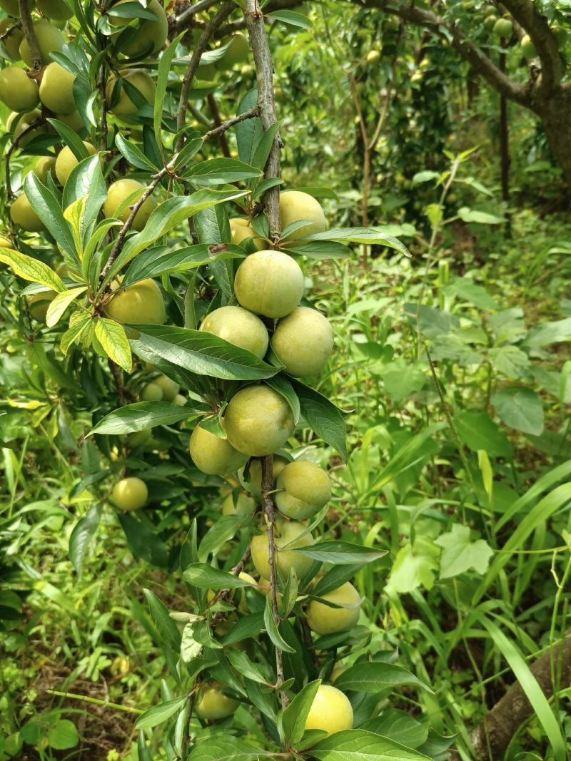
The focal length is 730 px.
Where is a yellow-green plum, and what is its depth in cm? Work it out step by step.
Location: (303, 341)
Opposite edges: (301, 376), (305, 307)
Span in the image = √((305 - 301)² + (376 - 307)²) = 69 px
True span ≈ 4.4 cm
Distance from the camera = focal length × true span / span in the image = 730 × 4.4 / 69 = 46.6 cm
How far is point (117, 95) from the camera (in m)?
0.586
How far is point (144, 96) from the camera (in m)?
0.594
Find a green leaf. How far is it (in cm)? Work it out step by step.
Location: (140, 418)
Opposite edges: (89, 431), (191, 409)
Span in the image = √((191 - 89)² + (431 - 409)²) = 104 px
True span ≈ 6.6 cm
Distance from the camera = focal length × true span / span in the image = 730 × 6.6 / 104 = 46.3 cm
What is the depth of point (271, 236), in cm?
48.1
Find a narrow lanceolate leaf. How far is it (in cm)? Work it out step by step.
Location: (200, 352)
Opposite edges: (134, 339), (275, 372)
Span in the image = √((275 - 134)² + (372 - 339)²) = 145 px
True span ≈ 8.6 cm
Distance from the camera = focal length × true span / span in the image = 730 × 8.6 / 145 = 43.3 cm
